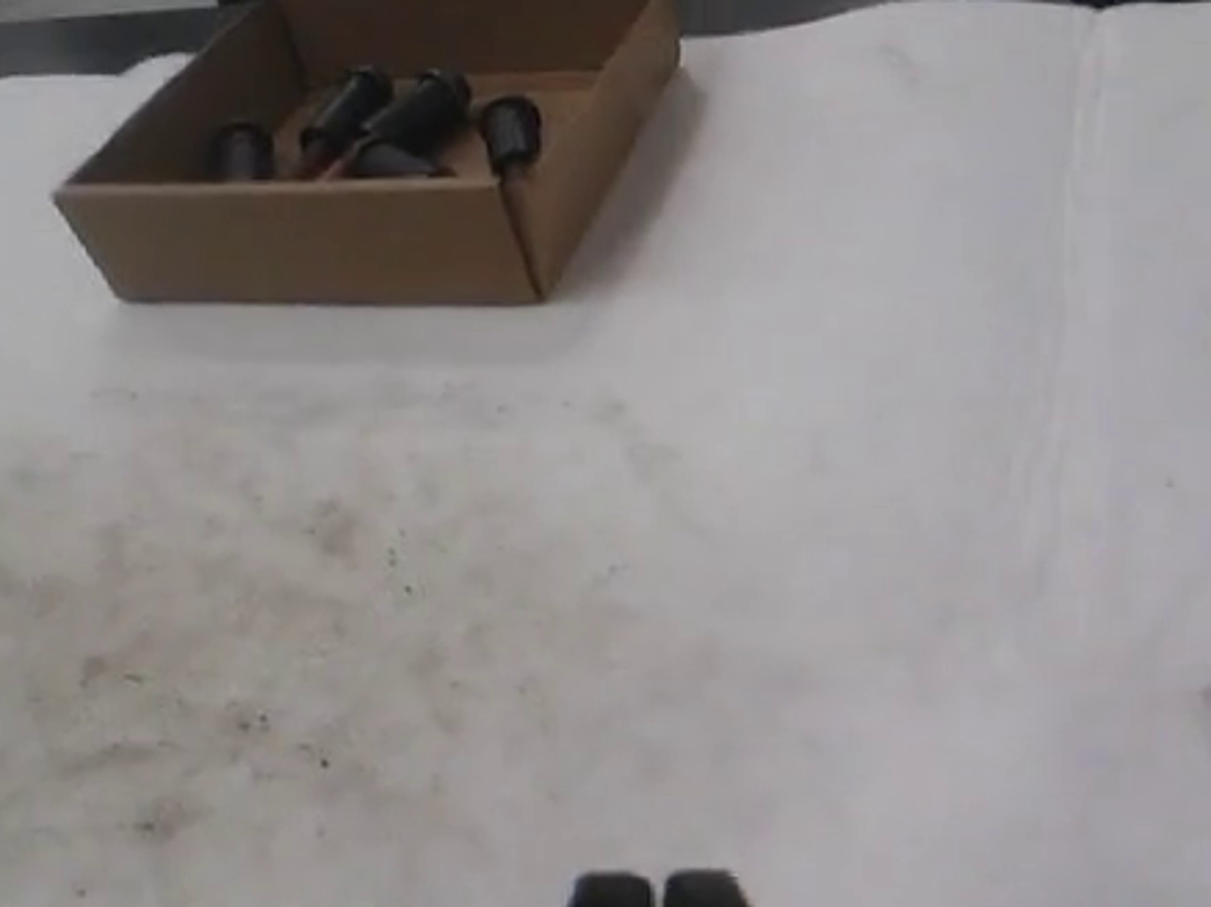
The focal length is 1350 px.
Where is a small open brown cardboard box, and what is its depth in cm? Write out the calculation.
Pixel: (294, 261)
Edges: (95, 153), (629, 153)
Apparent size = 629 - 95 = 534 px
Physical size ~ 17.1 cm
Depth = focal length * physical size / apparent size = 1350 * 17.1 / 534 = 43.2 cm
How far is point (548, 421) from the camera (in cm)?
35.4
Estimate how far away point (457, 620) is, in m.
0.309
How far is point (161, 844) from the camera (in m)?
0.279
